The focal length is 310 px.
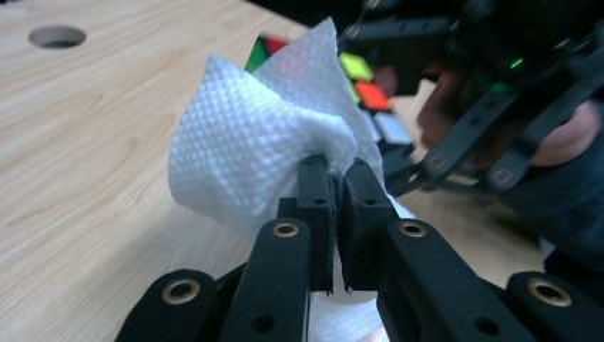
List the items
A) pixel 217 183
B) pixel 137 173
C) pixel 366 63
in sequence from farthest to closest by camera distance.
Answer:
pixel 137 173
pixel 366 63
pixel 217 183

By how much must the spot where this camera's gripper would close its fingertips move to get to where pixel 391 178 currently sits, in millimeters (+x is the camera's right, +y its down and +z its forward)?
(23, -4, 3)

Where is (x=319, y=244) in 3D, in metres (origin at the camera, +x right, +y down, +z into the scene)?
(0.005, 0.019, 0.078)

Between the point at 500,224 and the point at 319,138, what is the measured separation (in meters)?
0.261

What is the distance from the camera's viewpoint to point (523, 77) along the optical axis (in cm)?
12.0

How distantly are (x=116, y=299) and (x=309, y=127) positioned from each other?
16.2cm

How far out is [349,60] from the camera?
14.2 cm

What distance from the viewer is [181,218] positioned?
21.7 centimetres

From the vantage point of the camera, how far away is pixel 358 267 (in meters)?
0.077

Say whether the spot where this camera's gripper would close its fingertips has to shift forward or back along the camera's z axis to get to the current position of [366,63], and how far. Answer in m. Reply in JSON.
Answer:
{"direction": "forward", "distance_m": 0.044}

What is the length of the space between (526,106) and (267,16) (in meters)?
0.414

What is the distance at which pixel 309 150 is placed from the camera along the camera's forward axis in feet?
0.326

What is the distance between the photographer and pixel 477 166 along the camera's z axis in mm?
126

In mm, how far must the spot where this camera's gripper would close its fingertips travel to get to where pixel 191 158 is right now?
52

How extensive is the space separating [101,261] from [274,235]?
17.0cm

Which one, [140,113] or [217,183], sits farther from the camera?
[140,113]

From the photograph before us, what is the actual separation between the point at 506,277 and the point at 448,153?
19.1cm

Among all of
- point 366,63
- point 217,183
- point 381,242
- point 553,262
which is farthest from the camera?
point 553,262

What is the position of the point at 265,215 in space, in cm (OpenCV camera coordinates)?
(-1.2, 1.5, 10.5)

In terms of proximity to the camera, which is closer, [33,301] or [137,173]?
[33,301]

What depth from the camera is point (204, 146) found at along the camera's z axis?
0.356 ft

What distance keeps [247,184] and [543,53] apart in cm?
12.6

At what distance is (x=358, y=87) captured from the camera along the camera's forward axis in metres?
0.130

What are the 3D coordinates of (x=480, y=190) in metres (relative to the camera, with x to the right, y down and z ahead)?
(0.069, 0.008, 0.117)

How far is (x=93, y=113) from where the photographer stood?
0.263 m

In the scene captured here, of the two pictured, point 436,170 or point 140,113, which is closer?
point 436,170

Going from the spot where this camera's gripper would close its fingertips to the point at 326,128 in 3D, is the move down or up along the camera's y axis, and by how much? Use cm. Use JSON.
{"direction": "up", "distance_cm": 1.9}
